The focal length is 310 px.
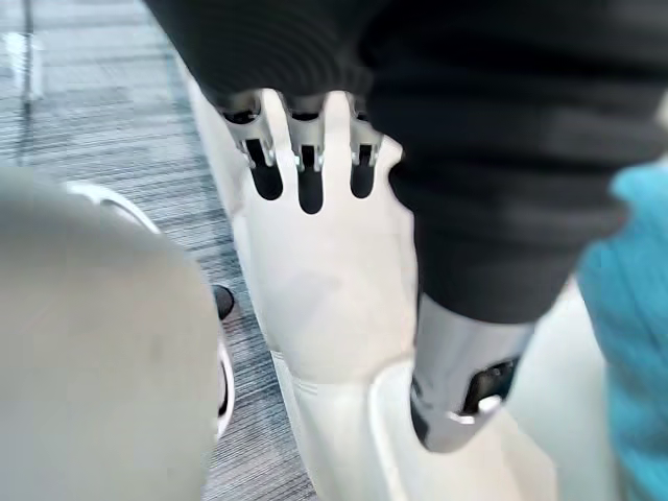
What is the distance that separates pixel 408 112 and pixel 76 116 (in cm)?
73.8

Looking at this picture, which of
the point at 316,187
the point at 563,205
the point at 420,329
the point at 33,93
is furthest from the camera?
the point at 33,93

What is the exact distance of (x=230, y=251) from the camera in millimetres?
631

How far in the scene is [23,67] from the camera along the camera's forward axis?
1.759ft

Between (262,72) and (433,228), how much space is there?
5.1cm

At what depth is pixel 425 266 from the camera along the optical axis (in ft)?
0.222

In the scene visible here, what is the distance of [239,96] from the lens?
0.100 metres

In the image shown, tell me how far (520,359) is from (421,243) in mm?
35

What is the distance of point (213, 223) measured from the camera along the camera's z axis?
0.624 meters

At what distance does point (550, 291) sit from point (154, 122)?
729 mm

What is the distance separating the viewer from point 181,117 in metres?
0.625

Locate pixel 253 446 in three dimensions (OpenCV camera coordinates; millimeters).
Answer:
(-168, 348, 586)

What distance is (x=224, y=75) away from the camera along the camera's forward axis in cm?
7.3

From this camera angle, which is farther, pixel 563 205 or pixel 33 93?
pixel 33 93

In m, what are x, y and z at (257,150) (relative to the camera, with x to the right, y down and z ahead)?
(-0.040, -0.050, 0.147)

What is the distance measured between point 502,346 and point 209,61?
0.291 ft

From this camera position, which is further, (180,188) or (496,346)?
(180,188)

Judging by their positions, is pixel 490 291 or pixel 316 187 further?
pixel 316 187

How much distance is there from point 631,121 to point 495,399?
0.062 m

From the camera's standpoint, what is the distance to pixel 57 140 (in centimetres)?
54.5

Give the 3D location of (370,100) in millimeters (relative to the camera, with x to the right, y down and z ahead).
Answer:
(5, -30, 60)

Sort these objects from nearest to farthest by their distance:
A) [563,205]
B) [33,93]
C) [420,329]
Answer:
1. [563,205]
2. [420,329]
3. [33,93]

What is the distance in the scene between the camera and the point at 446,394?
78mm
